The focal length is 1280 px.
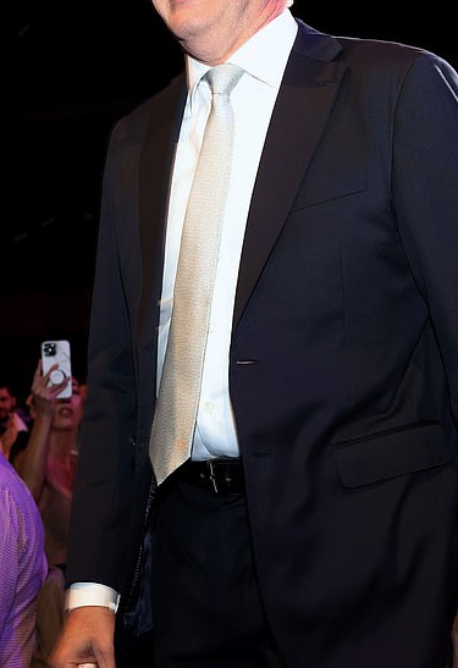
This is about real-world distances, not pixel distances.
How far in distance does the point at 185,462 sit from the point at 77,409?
3955 millimetres

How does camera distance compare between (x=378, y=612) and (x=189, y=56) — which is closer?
(x=378, y=612)

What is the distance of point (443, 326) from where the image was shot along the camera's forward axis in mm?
1433

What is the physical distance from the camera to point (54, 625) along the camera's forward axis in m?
2.85

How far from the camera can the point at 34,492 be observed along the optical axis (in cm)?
460

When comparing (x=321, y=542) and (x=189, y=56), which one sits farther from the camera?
(x=189, y=56)

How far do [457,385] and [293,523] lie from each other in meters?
0.24

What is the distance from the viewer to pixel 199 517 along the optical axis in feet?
4.92

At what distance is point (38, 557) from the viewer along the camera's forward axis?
331cm

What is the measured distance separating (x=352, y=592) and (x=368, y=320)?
305 millimetres

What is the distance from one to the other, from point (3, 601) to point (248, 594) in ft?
5.79

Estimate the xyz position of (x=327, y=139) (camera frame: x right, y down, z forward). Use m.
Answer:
(0.12, -0.23, 1.50)

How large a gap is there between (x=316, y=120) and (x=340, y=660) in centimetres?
62

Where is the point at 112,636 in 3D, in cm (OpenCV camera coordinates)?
(-14, 37, 155)

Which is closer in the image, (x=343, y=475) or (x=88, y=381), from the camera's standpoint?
(x=343, y=475)

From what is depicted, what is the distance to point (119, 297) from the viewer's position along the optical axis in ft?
5.63

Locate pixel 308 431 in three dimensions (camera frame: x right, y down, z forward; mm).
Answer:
(88, 108, 1412)

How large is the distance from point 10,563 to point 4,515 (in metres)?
0.12

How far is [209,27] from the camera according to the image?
157 cm

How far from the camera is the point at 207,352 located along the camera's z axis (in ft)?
4.94

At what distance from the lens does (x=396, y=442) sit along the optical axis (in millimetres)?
1401
